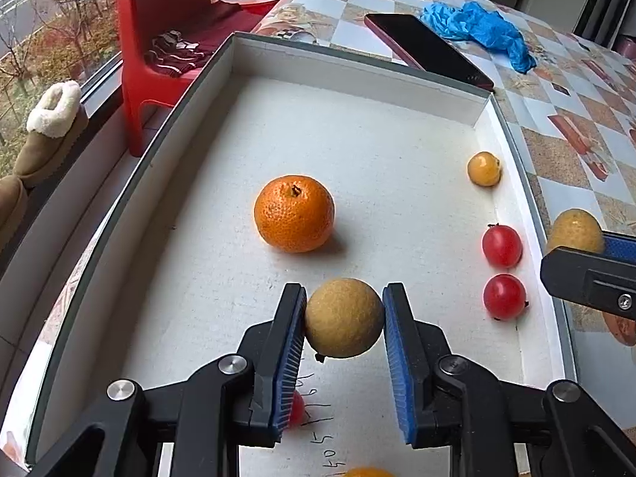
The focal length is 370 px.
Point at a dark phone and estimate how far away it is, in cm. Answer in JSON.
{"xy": [428, 49], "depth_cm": 36.4}
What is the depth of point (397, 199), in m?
0.220
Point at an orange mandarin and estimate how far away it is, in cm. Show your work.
Pixel: (293, 212)
Endpoints: (253, 214), (334, 214)
Size in pixels = 334 - 253 = 81 px
Real size ≈ 3.7 cm
Depth = focal length × real size / size in pixels = 370 × 3.7 / 81 = 16.9 cm
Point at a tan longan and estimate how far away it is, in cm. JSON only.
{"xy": [344, 317], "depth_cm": 10.3}
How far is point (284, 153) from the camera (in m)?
0.227
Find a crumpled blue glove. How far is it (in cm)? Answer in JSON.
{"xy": [480, 28], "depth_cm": 41.6}
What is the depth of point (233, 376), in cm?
7.3
